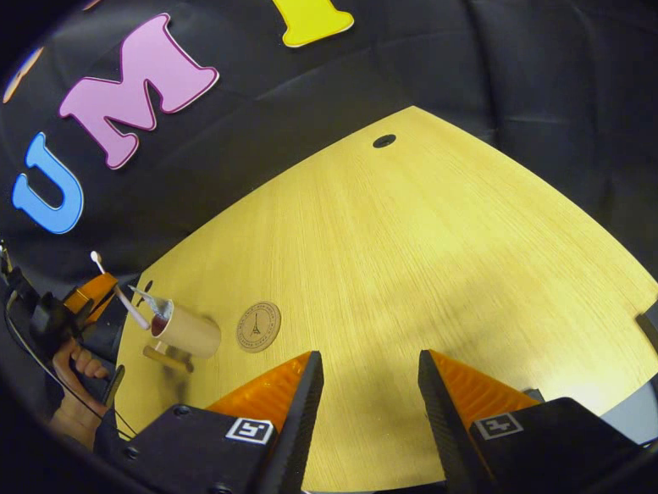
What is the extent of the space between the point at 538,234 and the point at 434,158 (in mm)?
237

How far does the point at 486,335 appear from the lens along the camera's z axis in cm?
20.2

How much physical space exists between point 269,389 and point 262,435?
40 mm

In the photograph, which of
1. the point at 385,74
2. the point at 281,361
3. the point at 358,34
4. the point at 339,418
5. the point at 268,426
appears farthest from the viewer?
the point at 385,74

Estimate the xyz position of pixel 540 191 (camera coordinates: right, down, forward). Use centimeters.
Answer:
(25.7, -7.6, 25.1)

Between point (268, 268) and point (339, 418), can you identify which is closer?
point (339, 418)

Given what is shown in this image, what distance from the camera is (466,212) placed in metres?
0.299

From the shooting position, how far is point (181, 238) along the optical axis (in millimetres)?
762

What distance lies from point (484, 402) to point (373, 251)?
0.274 meters

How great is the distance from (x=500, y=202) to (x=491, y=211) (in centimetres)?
1.9

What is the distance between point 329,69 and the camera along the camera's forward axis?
0.480 metres

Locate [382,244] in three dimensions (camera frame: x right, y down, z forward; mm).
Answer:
(68, -4, 343)

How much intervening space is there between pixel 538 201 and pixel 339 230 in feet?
0.926

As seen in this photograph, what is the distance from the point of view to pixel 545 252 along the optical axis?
210 millimetres

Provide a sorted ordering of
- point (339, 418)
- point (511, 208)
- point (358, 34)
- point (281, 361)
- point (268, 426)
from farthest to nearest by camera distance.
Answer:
1. point (358, 34)
2. point (281, 361)
3. point (511, 208)
4. point (339, 418)
5. point (268, 426)

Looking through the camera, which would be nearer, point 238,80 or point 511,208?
point 511,208

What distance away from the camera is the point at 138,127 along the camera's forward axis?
45.8cm

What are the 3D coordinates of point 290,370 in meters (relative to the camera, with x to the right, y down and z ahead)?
(-0.021, 0.072, 0.127)

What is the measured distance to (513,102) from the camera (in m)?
0.425

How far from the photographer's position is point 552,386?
0.134 metres

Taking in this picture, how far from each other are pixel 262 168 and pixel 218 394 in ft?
1.906

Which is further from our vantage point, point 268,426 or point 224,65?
point 224,65

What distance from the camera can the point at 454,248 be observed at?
280 millimetres
